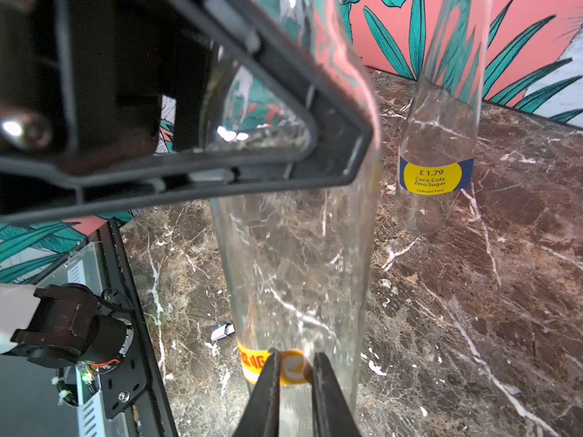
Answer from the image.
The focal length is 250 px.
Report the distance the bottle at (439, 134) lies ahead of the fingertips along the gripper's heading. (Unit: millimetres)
I'd say 184 millimetres.
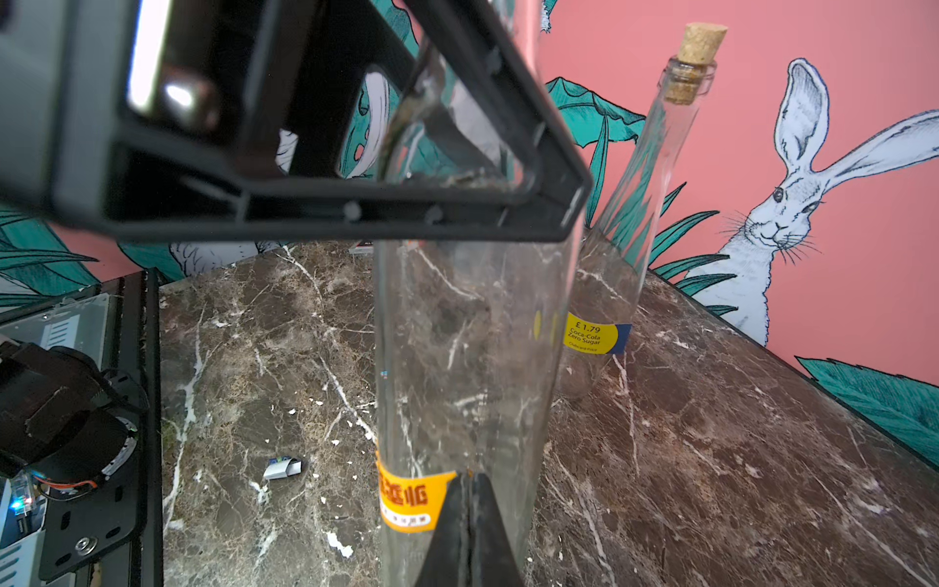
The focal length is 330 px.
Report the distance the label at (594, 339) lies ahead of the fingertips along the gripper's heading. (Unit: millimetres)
I'd say 209 millimetres.
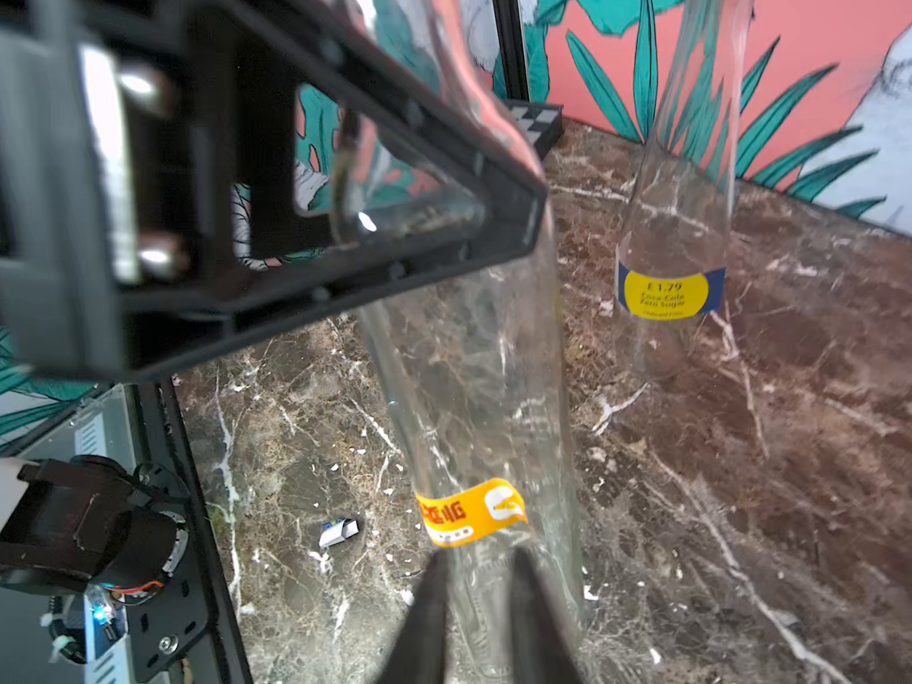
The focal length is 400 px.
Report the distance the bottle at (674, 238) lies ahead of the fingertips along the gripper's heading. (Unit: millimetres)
I'd say 198 millimetres.
